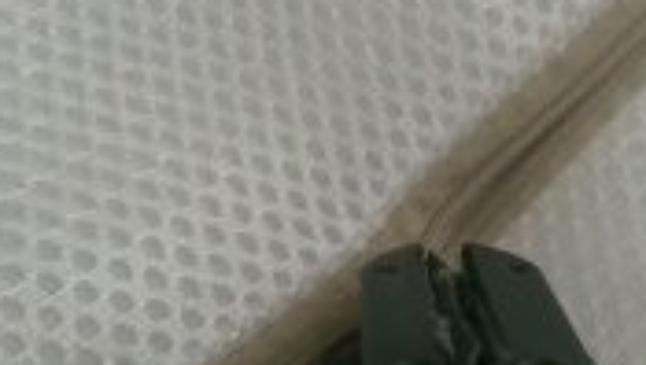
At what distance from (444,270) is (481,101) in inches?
1.22

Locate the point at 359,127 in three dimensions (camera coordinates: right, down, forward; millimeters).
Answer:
(5, -7, 104)

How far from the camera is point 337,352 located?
3.44 inches

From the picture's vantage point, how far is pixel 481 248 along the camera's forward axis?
0.093m

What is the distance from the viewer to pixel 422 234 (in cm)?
9.6

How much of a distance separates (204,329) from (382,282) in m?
0.019

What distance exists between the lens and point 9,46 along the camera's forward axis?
0.110 m

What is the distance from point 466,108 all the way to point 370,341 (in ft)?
0.150

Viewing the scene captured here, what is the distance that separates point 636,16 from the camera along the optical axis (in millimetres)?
143

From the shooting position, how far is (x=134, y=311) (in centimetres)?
8.1

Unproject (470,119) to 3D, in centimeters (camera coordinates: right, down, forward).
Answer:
(2.0, -0.8, 10.9)

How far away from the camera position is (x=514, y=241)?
0.101 meters

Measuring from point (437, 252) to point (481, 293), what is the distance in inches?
0.46

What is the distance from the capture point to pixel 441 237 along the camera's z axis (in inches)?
3.81

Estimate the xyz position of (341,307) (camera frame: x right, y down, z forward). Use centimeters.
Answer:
(0.2, 1.4, 8.9)

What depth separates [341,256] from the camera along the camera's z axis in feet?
0.299

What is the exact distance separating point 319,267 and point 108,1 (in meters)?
0.053
